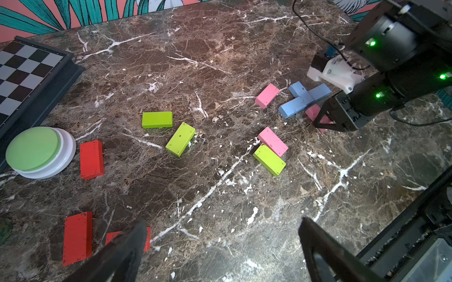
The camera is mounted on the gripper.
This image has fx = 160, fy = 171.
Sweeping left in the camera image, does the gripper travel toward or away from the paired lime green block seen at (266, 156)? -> away from
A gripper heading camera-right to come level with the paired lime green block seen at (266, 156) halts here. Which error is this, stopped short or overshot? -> stopped short
